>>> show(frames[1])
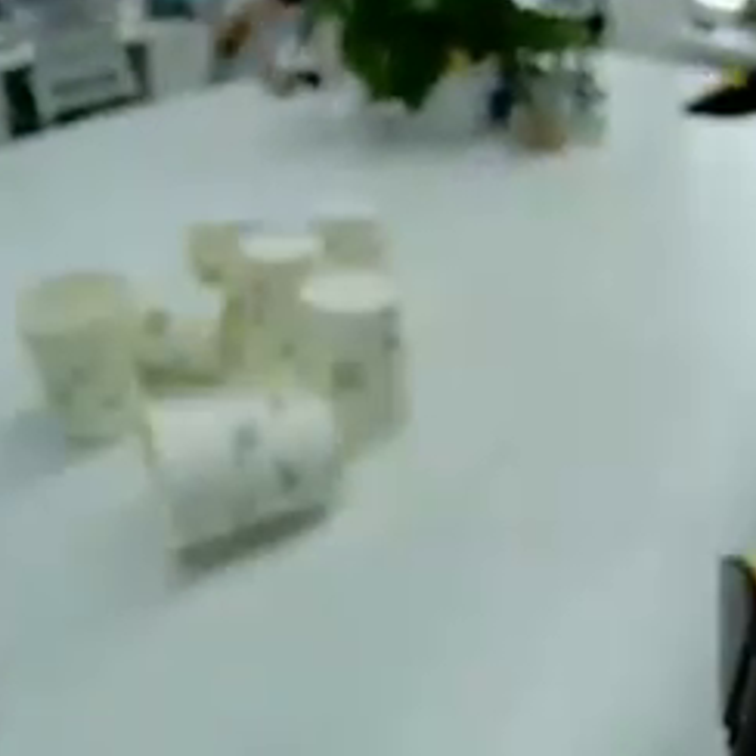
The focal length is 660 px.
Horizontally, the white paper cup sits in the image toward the left.
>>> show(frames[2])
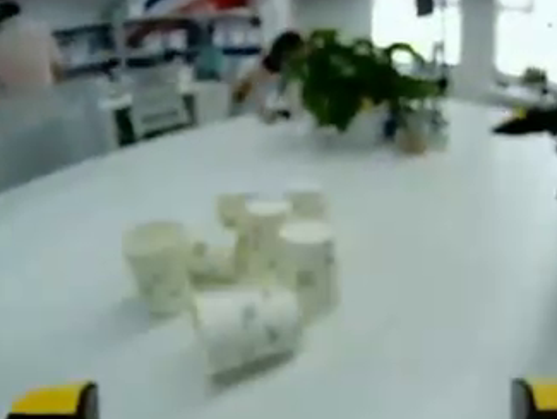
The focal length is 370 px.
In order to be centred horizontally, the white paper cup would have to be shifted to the right.
